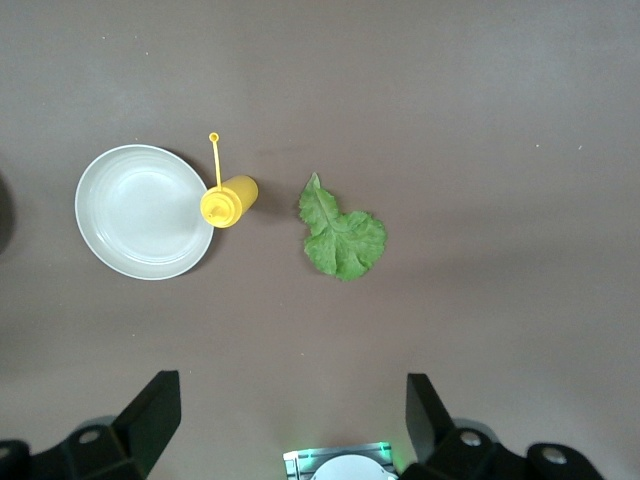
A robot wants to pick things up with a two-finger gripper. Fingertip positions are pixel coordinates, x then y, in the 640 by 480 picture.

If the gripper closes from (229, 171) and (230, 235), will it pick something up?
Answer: Yes

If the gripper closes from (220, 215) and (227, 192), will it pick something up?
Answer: No

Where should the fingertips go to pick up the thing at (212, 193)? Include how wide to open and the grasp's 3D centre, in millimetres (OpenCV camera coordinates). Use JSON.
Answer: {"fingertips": [[207, 180], [244, 226]], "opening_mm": 66, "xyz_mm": [-111, -44, 447]}

